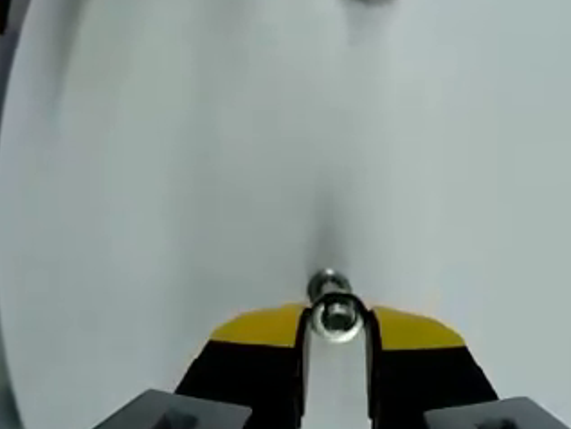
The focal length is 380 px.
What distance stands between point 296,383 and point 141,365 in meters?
0.150

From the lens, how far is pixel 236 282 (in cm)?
18.9

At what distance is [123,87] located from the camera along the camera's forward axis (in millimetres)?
193

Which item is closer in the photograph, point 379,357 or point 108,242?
point 379,357

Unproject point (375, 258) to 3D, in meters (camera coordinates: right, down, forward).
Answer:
(0.044, 0.022, 0.184)

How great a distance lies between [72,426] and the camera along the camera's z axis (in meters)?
0.196

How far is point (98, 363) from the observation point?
0.194m

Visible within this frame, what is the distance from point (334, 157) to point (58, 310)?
184 millimetres

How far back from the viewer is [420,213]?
18.3 cm

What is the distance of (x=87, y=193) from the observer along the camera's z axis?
7.66 inches

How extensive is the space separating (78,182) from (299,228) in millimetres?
127

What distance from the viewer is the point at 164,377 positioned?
7.53 inches

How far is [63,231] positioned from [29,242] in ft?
0.100

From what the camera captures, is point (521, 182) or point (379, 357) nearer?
point (379, 357)

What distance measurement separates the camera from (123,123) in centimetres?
19.3

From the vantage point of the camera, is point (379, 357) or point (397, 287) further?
point (397, 287)

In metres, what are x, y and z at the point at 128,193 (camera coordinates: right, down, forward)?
(-0.084, -0.008, 0.193)
